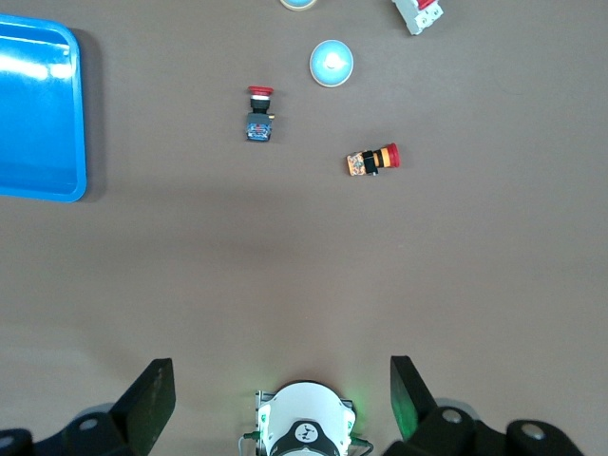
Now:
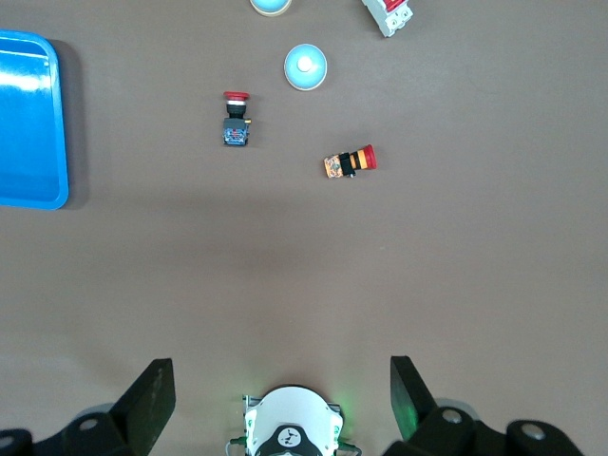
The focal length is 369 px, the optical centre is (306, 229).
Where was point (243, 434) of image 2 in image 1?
[256, 429]
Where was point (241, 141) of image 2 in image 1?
[264, 136]
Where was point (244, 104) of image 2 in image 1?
[268, 99]
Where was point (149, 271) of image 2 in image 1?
[165, 265]
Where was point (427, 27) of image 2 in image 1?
[454, 26]
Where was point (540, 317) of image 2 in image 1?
[553, 317]
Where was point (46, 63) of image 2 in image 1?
[65, 52]
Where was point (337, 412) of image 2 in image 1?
[350, 408]
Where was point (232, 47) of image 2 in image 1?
[257, 41]
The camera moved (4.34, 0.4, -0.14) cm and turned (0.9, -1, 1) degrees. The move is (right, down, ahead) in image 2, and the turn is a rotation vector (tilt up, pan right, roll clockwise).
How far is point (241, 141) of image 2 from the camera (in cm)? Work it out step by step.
In image 1: (264, 136)
Lens distortion: small
Corrected for the turn = (264, 136) rotated by (-0.9, 1, -1) degrees = (269, 143)
Disparity in x = 269 - 241 = 28 px
Pixels from centre = 269 - 306 = -37 px
Depth = (focal length * move right - pixels from centre * move ahead) / disparity = (369 * 4.34 - (-37) * (-0.14)) / 28 = (1601.46 - 5.18) / 28 = 1596.28 / 28 = 57.0 cm
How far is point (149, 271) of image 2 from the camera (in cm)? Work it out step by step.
In image 1: (165, 265)
Lens distortion: small
Corrected for the turn = (165, 265) rotated by (-0.9, 1, -1) degrees = (173, 273)
Disparity in x = 173 - 149 = 24 px
Pixels from centre = 173 - 306 = -133 px
Depth = (focal length * move right - pixels from centre * move ahead) / disparity = (369 * 4.34 - (-133) * (-0.14)) / 24 = (1601.46 - 18.62) / 24 = 1582.84 / 24 = 66.0 cm
